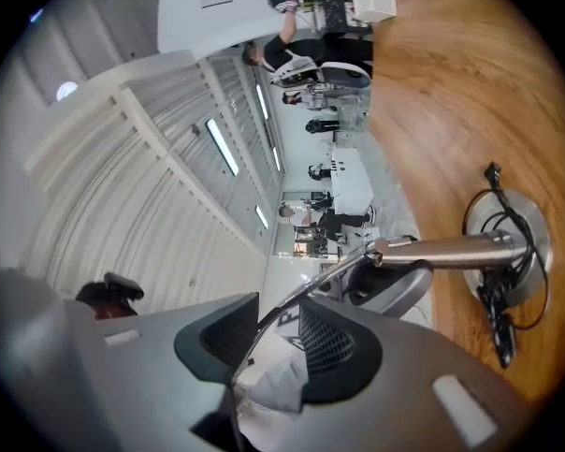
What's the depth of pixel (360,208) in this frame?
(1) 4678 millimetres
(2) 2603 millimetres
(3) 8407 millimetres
(2) 2603 millimetres
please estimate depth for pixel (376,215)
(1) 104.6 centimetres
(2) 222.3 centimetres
(2) 222.3 centimetres
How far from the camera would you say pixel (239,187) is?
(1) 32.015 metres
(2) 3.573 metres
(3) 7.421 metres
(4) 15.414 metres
(2) 3.573 metres
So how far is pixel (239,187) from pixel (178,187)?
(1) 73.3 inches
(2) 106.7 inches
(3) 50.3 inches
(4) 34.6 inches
(1) 73.3 inches
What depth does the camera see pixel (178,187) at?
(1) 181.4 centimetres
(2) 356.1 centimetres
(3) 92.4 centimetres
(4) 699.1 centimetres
(1) 181.4 centimetres
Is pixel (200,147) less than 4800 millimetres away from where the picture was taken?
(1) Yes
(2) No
(1) Yes
